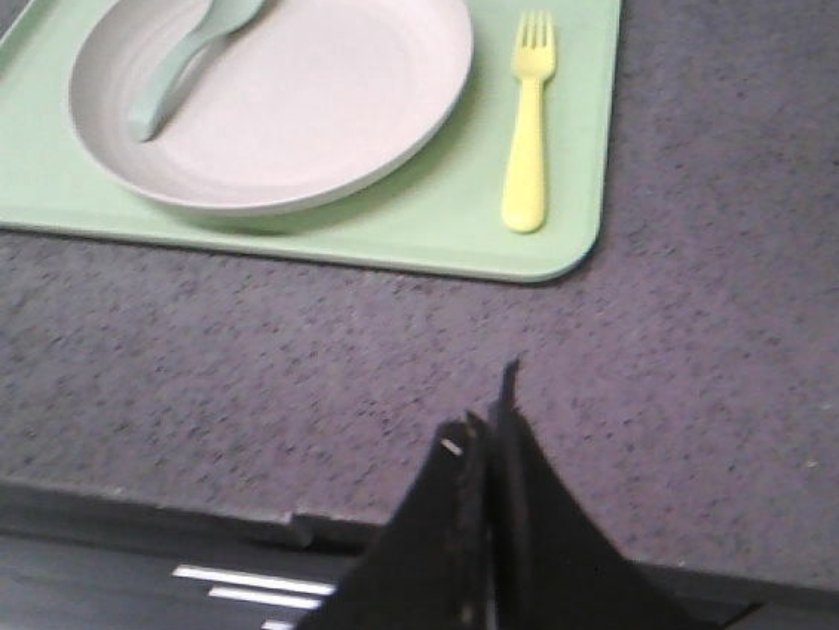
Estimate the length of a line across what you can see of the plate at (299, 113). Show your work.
Physical size ~ 22.2 cm
Opposite edges: (72, 75), (467, 75)
Size in the image = 467 - 72 = 395 px
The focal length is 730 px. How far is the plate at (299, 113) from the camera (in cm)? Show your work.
Depth = focal length * physical size / size in the image = 730 * 22.2 / 395 = 41.0 cm
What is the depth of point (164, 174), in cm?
39.7
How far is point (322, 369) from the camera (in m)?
0.338
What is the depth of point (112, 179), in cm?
36.5
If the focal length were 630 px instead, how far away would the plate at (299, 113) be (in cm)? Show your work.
Depth = focal length * physical size / size in the image = 630 * 22.2 / 395 = 35.4 cm
